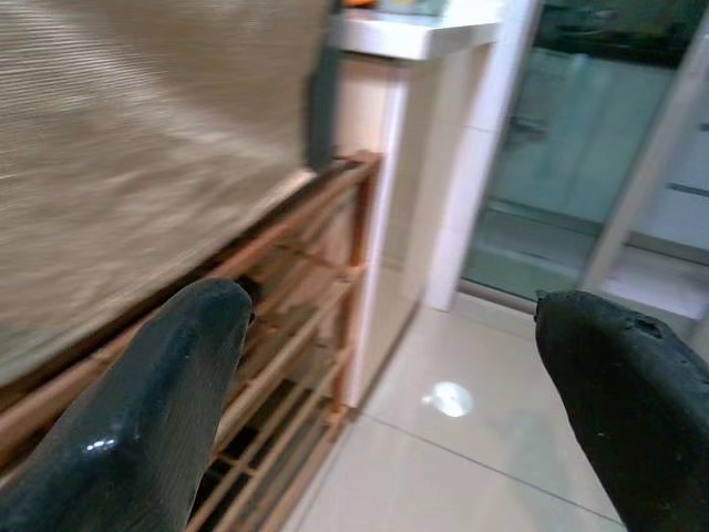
* **pixel (346, 510) observed depth:** 84.6 centimeters
* **lens-to-pixel (125, 213) distance:** 26.5 centimeters
* **Euclidean pixel (306, 484)–pixel (99, 144):** 81.0 centimeters
* **pixel (297, 70) to pixel (346, 510) dist:** 78.2 centimeters
* **pixel (185, 114) minus pixel (99, 144) depth:** 4.8 centimeters
